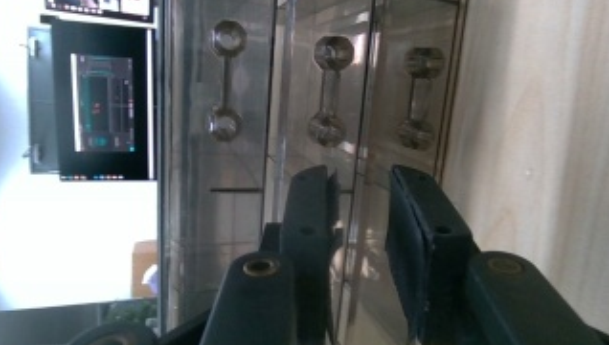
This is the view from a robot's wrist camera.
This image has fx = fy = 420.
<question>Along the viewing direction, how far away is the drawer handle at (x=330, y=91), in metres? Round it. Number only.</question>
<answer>0.14</answer>
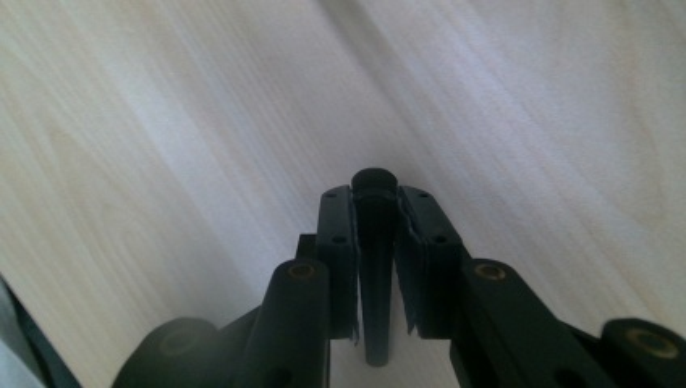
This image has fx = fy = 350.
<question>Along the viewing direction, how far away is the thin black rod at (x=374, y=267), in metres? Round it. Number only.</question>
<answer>0.09</answer>
